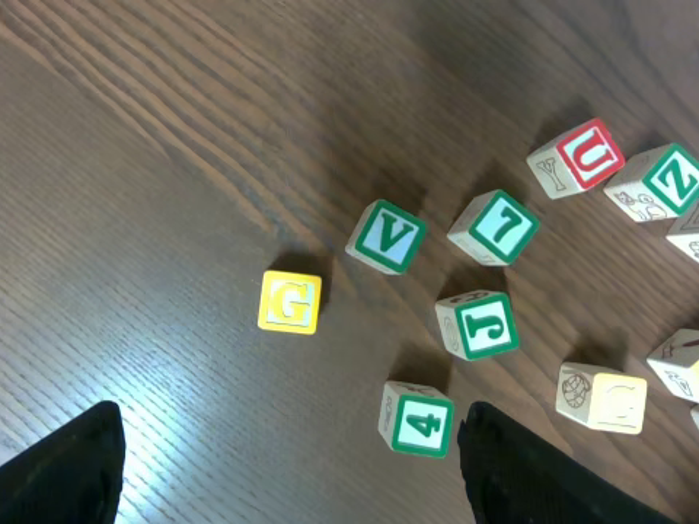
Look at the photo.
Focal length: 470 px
- i need the depth for the green-lettered cube at (417, 412)
- 24.6 centimeters
- i need the depth for the yellow block at (290, 299)
- 24.4 centimeters
- Across, is the yellow block at (290, 299) bigger than 5.4 centimeters?
- no
- Determine the distance from the yellow block at (290, 299) to the green-lettered cube at (417, 412).
- 8.9 centimeters
